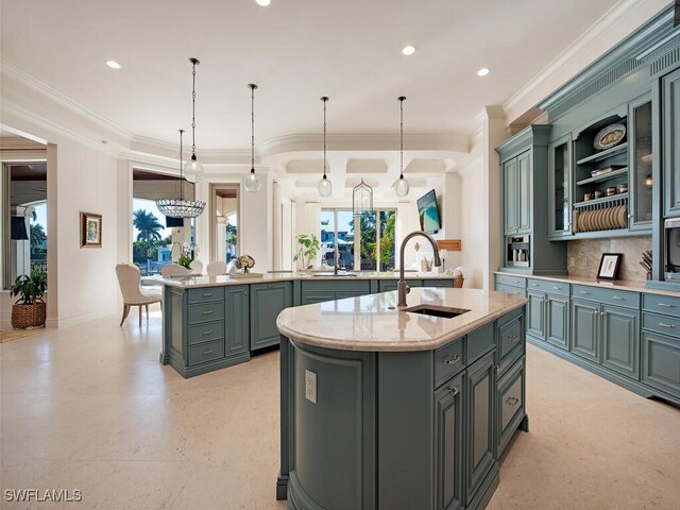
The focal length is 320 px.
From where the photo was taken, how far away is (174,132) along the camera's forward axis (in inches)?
234

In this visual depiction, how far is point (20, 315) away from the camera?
16.0 ft

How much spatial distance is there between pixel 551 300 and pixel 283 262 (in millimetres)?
6580

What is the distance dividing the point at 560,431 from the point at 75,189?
6925mm

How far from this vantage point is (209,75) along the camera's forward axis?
3988 millimetres

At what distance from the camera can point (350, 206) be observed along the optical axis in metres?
10.6

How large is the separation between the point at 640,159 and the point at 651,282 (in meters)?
1.09

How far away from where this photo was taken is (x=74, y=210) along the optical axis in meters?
5.23

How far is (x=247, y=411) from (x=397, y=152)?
16.4 feet

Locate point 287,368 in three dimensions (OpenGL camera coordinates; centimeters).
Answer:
(-25, -54, -154)

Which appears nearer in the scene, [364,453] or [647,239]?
[364,453]

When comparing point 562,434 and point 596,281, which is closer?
point 562,434

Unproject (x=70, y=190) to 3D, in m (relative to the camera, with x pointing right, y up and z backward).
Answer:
(-4.30, 1.03, -5.14)

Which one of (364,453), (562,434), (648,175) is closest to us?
(364,453)

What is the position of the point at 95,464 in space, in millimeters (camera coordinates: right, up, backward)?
(-1399, -1199, -1839)

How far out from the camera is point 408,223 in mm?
10430

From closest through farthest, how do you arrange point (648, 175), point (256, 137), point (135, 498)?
point (135, 498)
point (648, 175)
point (256, 137)

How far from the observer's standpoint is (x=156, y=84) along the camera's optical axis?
4.21 m

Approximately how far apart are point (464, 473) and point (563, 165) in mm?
4012

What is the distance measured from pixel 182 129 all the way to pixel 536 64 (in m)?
5.49

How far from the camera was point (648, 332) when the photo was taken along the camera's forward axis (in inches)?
102

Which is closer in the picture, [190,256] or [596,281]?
[596,281]

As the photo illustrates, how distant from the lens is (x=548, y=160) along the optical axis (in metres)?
4.09
